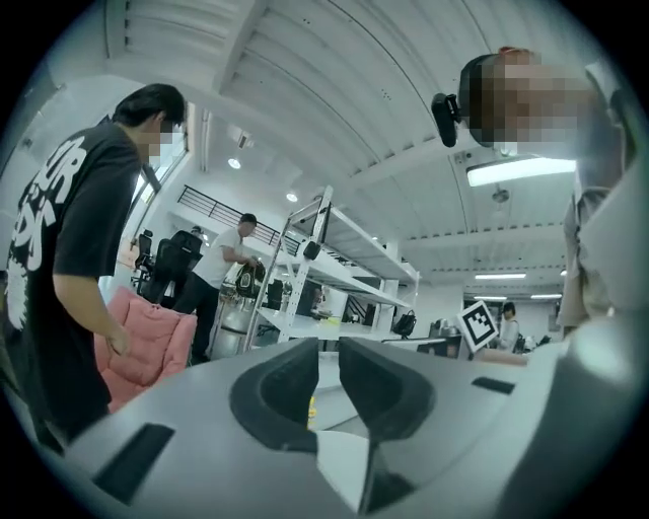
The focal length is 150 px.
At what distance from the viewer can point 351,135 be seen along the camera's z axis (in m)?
1.37

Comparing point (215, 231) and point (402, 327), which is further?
point (215, 231)

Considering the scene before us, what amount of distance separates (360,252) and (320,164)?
3.764 feet

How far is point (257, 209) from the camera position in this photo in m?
6.53

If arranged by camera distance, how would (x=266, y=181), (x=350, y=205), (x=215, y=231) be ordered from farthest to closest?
(x=266, y=181) > (x=215, y=231) > (x=350, y=205)

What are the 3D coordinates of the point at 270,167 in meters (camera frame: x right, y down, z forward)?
(-2.399, -3.910, 5.591)

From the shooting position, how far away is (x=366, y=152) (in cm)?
152.8

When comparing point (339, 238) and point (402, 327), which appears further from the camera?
point (402, 327)

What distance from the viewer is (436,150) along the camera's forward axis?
1.08 metres

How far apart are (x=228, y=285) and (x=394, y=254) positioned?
573.7 centimetres

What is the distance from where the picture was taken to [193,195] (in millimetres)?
4940

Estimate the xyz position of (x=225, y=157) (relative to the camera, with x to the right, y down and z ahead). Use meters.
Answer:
(-4.446, -4.521, 5.177)

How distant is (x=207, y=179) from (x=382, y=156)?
7.39 metres

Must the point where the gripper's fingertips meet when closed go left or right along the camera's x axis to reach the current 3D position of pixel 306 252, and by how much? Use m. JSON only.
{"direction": "left", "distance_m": 0.128}

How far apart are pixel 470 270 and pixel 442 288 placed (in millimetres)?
1375

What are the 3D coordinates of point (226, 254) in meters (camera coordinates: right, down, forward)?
(-0.962, -0.057, 1.301)

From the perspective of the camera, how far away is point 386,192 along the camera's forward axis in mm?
2043

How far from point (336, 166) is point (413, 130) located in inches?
39.34

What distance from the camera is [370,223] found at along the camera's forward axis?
2.49m

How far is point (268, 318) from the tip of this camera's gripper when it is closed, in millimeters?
1034

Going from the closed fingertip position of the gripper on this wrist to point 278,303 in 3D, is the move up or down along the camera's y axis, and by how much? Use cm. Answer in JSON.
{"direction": "down", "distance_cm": 78.0}

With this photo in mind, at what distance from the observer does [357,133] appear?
1.33 metres

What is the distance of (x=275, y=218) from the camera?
700.6 cm

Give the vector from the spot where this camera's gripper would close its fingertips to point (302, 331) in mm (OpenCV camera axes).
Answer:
(-157, 372, 748)

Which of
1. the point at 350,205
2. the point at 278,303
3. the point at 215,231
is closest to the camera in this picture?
the point at 350,205

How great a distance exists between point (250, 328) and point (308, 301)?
1.08m
